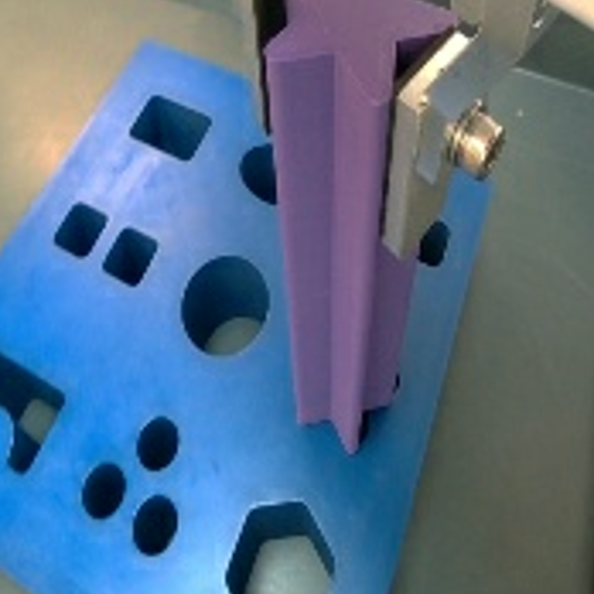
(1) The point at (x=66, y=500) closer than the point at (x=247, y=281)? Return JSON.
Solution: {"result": true}
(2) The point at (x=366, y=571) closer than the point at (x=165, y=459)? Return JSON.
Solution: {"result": true}
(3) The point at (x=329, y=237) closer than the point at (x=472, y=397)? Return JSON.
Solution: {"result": true}
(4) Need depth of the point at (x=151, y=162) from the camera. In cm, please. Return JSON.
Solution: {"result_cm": 30.3}
